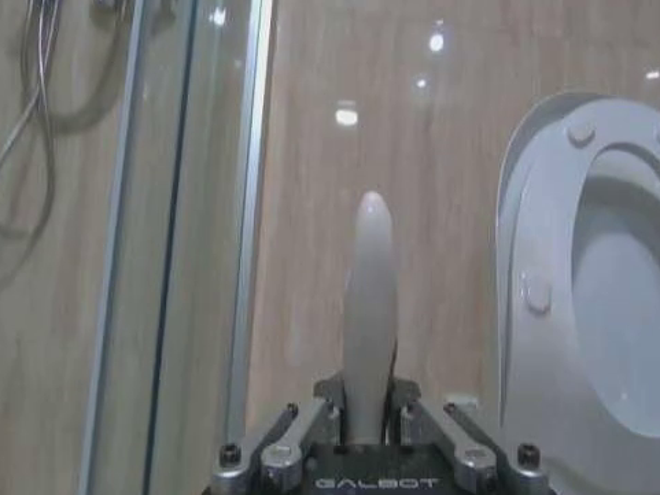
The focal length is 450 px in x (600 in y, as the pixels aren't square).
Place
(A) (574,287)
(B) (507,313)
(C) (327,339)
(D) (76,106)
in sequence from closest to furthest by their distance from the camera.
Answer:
(B) (507,313) → (A) (574,287) → (C) (327,339) → (D) (76,106)

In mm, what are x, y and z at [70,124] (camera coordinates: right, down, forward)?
(-587, -210, 1034)

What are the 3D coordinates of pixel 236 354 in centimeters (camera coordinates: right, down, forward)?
(-19.1, 16.5, 92.4)

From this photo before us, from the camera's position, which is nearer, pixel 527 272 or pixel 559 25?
pixel 527 272

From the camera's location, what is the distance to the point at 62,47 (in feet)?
3.493

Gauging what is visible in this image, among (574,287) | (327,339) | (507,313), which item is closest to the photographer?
(507,313)

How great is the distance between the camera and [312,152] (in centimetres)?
100.9

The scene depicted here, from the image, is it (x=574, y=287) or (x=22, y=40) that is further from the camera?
(x=22, y=40)

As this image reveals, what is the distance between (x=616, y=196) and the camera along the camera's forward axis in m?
0.689

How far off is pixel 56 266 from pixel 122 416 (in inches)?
22.62

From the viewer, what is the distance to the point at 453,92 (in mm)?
1022

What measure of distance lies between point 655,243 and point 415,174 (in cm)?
46.8

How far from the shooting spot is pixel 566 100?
730mm

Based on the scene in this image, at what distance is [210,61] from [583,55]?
2.785ft

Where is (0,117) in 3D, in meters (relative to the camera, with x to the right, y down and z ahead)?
(-0.747, -0.222, 1.042)

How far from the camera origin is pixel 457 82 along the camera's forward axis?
3.364 feet

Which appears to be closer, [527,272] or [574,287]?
[527,272]

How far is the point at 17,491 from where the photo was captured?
3.020 feet

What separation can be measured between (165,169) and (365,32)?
66.4 centimetres

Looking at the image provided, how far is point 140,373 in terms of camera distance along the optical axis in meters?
0.555

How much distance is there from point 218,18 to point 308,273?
419 mm

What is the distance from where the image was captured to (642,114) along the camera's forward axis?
65.0 cm

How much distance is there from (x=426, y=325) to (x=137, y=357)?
0.587 metres
